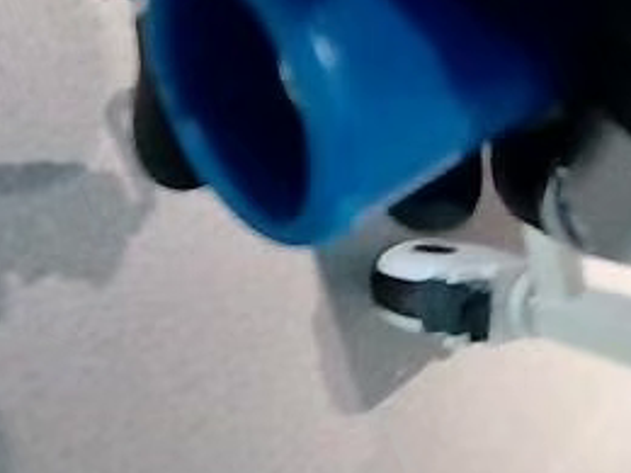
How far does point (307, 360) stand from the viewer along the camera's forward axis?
2.079 ft

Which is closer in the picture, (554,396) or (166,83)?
(166,83)

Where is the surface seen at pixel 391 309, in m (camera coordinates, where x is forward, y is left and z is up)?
(0.611, -0.063, -0.059)

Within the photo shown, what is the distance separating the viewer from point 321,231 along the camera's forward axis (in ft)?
0.289

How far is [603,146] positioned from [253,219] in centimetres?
5.0

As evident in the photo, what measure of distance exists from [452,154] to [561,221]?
3.2cm

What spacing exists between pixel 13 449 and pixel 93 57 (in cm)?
26.4

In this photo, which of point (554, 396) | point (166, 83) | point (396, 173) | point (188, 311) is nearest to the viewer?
point (396, 173)

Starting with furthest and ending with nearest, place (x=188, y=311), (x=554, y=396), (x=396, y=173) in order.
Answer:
1. (x=554, y=396)
2. (x=188, y=311)
3. (x=396, y=173)

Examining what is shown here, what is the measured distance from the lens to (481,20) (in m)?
0.082

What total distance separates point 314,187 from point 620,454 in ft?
3.031

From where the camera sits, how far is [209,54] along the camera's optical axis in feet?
0.350

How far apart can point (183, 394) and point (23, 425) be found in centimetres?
10.8

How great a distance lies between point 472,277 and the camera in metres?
0.569

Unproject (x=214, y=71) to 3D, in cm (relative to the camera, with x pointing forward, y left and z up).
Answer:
(11.1, 1.4, 2.3)

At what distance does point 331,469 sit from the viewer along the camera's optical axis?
658mm

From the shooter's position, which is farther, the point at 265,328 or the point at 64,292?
the point at 265,328

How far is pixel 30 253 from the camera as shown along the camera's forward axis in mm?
518

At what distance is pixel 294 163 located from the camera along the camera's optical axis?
0.111m

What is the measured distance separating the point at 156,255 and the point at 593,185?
1.597 ft

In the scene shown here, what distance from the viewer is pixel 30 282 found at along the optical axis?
52.0 cm

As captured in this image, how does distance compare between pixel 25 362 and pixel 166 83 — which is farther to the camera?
pixel 25 362

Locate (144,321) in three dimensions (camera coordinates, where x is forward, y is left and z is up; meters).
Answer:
(0.561, 0.120, -0.061)
